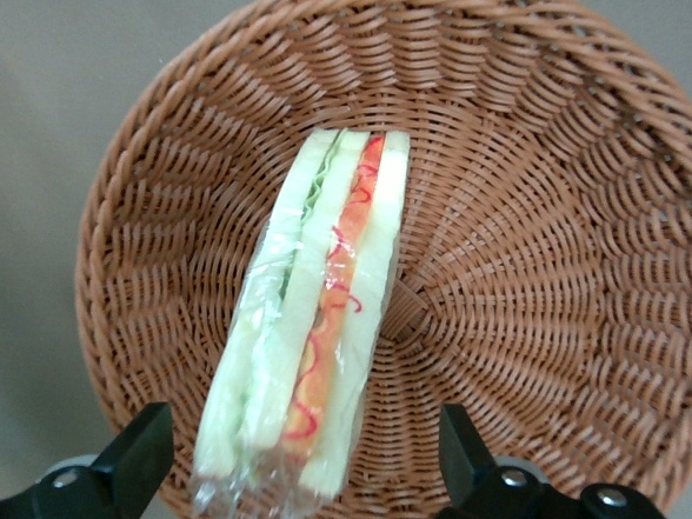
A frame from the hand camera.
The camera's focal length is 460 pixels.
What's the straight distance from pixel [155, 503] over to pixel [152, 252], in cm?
17.4 centimetres.

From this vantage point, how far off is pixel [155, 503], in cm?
29.1 centimetres.

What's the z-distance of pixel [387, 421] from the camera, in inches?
9.9 inches.

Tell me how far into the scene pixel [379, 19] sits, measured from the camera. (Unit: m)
0.187 metres.

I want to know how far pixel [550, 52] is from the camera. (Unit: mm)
181 millimetres.

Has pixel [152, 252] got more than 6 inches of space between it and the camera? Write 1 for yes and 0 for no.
1

